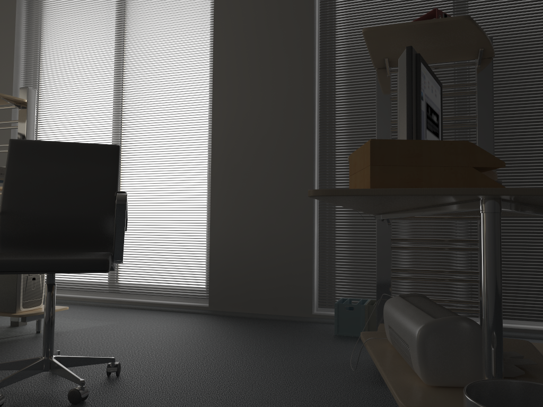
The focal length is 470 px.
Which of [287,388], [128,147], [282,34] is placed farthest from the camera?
[128,147]

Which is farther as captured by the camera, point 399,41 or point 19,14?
point 19,14

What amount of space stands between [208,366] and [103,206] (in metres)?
0.89

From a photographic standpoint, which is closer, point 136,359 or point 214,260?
point 136,359

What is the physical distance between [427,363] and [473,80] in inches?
99.4

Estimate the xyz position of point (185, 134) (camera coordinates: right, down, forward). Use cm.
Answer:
(-71, -57, 389)

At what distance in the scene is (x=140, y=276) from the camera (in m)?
3.83

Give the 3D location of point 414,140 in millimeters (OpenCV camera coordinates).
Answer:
(322, -141, 1057)

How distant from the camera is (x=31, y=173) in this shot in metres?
2.12

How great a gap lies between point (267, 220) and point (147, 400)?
1834 millimetres

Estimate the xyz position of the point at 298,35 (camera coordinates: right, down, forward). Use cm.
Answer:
(20, -123, 343)

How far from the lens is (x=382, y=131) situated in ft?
7.72

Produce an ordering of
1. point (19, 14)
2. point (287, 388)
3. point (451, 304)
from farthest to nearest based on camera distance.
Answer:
point (19, 14), point (451, 304), point (287, 388)

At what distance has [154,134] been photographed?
384 cm

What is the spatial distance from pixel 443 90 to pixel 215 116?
1.65 metres

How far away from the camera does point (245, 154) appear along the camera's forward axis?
3511mm

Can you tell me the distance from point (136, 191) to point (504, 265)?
278 centimetres

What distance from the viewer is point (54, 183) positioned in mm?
2129

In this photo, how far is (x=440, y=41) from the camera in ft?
6.62

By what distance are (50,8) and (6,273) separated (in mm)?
3543

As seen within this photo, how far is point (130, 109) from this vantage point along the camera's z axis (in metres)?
4.08

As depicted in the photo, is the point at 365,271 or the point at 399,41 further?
the point at 365,271

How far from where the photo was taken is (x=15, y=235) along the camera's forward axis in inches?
80.4
